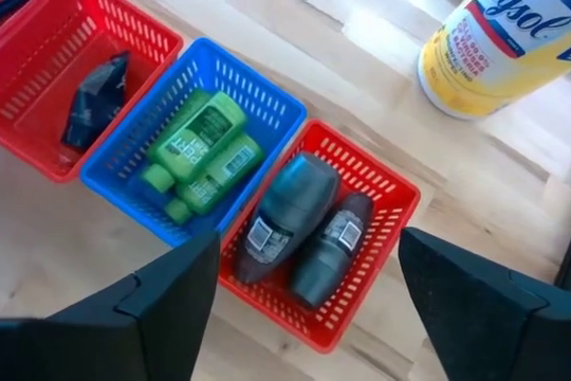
Tell me which is closer to the gripper: the blue basket seen at (207, 69) or the red basket seen at (318, 327).

red basket

